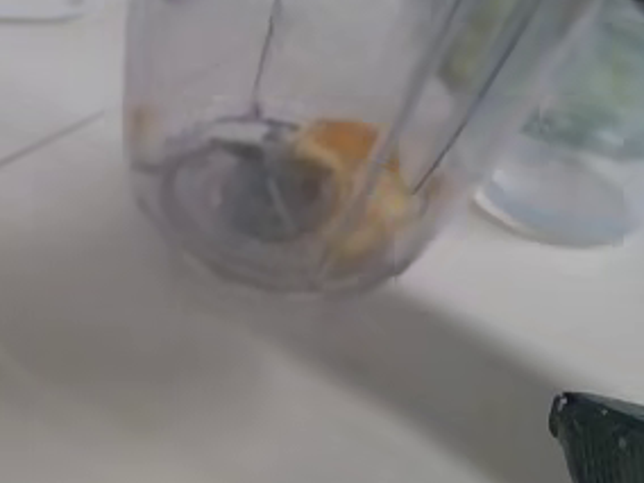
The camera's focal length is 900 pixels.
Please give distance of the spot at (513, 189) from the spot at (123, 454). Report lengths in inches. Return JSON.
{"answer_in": 9.3}

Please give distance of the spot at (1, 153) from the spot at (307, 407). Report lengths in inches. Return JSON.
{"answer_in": 7.0}

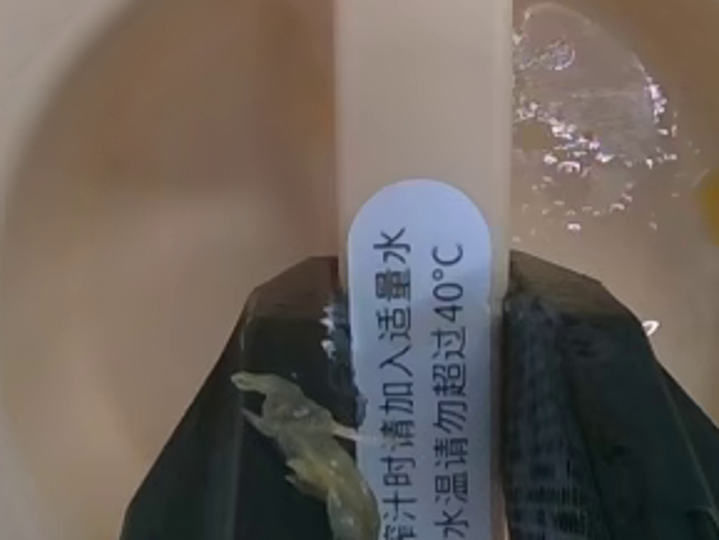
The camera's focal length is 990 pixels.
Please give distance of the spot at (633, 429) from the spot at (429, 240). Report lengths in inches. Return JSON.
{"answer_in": 1.0}

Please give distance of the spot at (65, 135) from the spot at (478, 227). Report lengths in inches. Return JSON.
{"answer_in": 1.7}

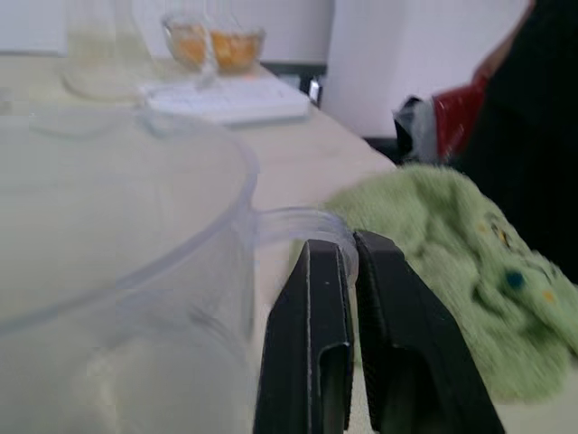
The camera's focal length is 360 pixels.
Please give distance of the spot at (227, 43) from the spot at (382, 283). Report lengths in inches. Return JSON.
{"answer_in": 19.6}

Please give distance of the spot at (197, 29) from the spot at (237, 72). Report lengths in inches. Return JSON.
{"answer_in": 4.0}

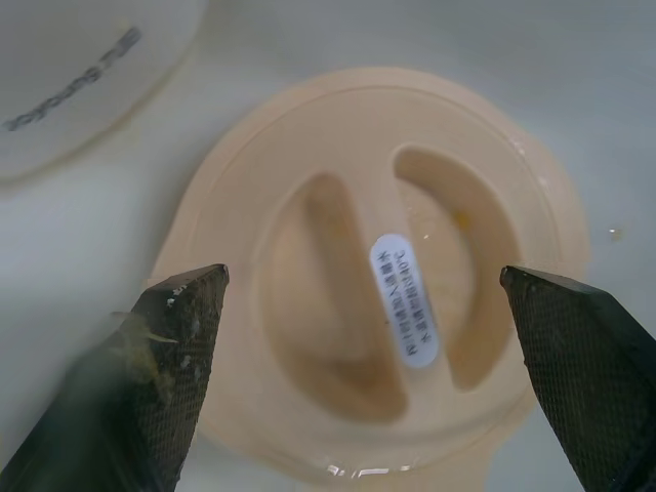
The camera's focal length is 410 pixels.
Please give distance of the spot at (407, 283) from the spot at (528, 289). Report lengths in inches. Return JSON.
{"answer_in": 1.2}

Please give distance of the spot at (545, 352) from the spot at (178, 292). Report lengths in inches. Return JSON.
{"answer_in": 2.8}

